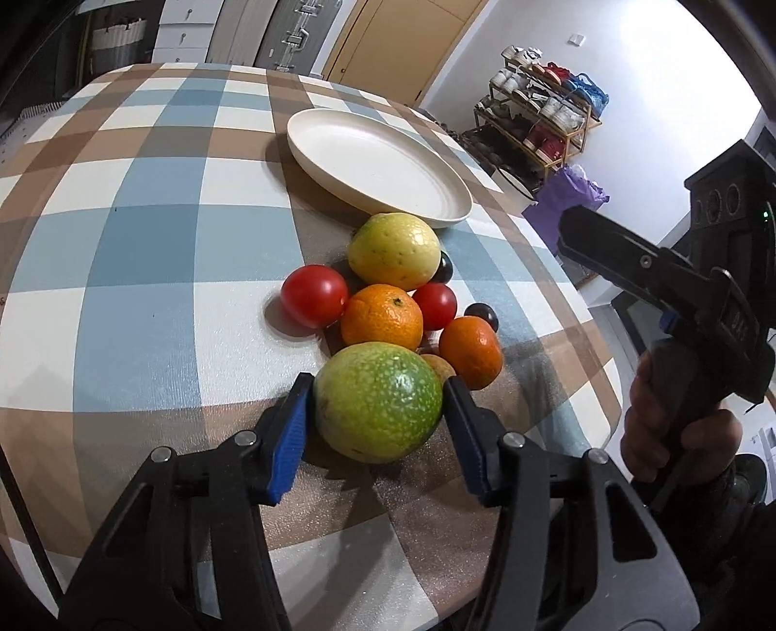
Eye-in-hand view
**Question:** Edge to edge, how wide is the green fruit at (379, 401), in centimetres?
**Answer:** 4.9

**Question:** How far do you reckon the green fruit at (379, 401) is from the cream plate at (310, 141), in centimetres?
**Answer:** 29.5

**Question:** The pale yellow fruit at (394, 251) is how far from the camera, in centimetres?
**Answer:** 17.3

